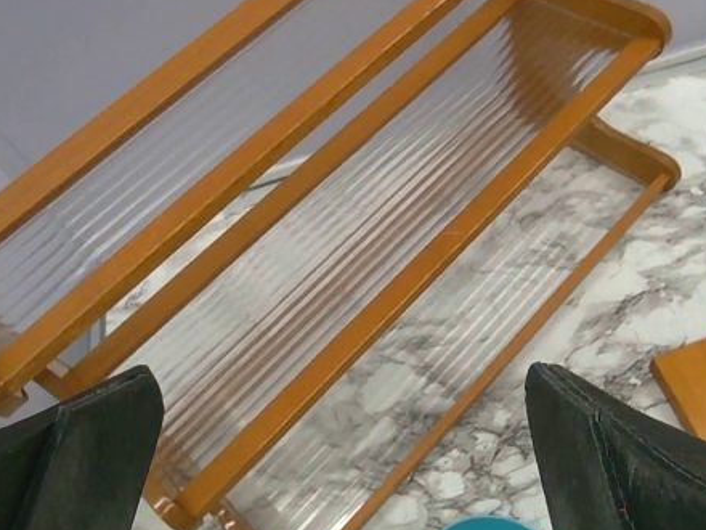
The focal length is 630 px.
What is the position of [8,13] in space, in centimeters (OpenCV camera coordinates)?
(-27.6, -20.1, 52.2)

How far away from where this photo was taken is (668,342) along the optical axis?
509 mm

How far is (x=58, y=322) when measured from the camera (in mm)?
278

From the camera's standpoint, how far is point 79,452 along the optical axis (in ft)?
0.35

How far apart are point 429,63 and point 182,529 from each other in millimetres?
387

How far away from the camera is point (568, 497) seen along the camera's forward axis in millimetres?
118

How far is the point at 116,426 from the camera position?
0.12m

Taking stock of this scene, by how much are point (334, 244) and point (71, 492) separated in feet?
1.76

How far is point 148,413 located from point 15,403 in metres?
0.17

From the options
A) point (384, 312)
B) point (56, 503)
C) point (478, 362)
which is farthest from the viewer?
point (478, 362)

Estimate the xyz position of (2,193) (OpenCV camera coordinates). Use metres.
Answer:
(-0.181, -0.037, 0.332)

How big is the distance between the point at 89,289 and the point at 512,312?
37.6 cm

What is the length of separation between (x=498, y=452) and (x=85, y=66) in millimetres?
487

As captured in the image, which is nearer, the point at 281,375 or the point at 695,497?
the point at 695,497

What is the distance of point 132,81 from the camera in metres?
0.59

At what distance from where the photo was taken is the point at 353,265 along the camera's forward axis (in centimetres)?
61.7

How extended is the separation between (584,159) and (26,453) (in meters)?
0.62

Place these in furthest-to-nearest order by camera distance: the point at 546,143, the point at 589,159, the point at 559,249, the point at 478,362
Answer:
1. the point at 589,159
2. the point at 559,249
3. the point at 478,362
4. the point at 546,143

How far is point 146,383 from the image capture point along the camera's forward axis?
0.14m

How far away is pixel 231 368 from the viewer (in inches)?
22.57

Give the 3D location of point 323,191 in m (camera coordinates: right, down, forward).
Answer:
(-0.031, -0.077, 0.675)

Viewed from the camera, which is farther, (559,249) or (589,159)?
(589,159)

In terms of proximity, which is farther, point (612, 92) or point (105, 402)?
point (612, 92)
